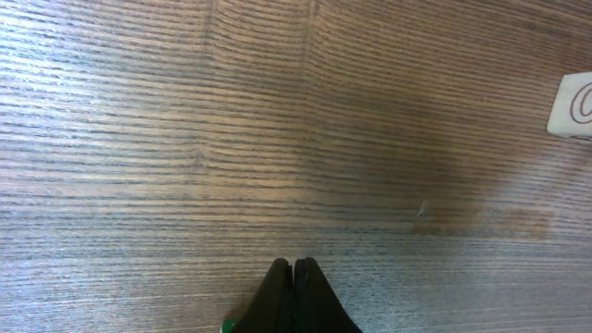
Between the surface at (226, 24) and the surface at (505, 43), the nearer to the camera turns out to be the surface at (226, 24).
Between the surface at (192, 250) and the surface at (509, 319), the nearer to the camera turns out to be the surface at (192, 250).
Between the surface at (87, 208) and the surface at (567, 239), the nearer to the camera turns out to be the surface at (87, 208).
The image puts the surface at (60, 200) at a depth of 104mm.
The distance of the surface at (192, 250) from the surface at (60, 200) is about 49mm.
